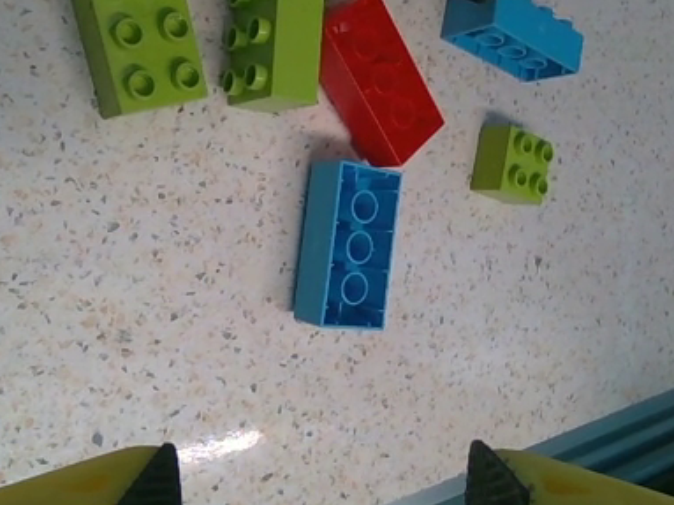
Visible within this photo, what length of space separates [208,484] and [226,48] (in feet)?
0.539

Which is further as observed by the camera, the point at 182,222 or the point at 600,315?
the point at 600,315

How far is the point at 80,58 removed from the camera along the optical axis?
0.725 feet

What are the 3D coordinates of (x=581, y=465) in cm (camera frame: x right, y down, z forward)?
(14.5, 12.6, 41.2)

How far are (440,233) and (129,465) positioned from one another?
0.842 ft

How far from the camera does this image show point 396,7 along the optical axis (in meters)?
0.300

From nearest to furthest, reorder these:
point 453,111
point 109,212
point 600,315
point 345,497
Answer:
point 109,212 < point 345,497 < point 453,111 < point 600,315

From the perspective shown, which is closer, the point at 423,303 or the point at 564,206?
the point at 423,303

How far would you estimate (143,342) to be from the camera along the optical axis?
24.1cm

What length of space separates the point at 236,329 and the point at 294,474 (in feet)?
0.225

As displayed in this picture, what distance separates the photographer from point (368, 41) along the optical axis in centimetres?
26.5

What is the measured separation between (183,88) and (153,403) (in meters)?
0.112

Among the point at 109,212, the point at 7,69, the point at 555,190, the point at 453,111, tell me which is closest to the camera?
the point at 7,69

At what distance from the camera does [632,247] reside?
424 millimetres

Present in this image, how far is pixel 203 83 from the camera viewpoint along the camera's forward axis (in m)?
0.227

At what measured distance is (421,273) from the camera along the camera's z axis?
31.9 cm

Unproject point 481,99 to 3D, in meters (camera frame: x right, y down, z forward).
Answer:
(0.070, -0.075, 0.335)

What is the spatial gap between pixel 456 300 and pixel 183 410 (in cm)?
14.5

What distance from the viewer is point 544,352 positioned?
37.9 centimetres

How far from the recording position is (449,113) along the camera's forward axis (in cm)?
32.3

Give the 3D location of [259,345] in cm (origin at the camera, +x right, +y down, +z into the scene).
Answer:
(-3.1, 3.6, 27.0)

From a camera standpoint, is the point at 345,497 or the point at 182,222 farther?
the point at 345,497

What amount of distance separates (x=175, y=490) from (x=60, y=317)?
15.0 cm
